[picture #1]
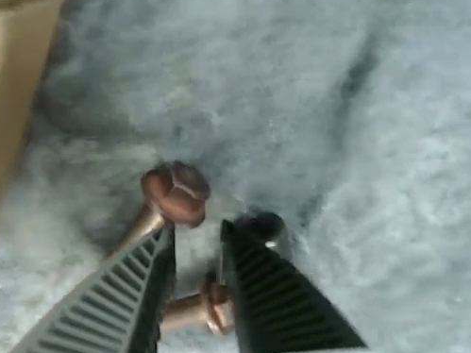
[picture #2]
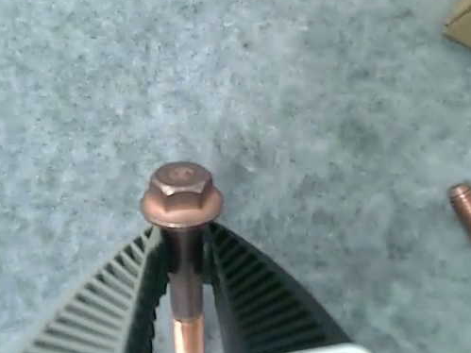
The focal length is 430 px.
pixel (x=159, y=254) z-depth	11.3 centimetres
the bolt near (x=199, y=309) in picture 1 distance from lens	13.5 centimetres
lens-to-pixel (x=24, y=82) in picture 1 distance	9.3 centimetres
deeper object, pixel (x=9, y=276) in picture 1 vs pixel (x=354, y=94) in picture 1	pixel (x=9, y=276) in picture 1
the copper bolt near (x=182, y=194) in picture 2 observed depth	11.3 centimetres
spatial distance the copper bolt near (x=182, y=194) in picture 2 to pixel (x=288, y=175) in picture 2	5.6 centimetres
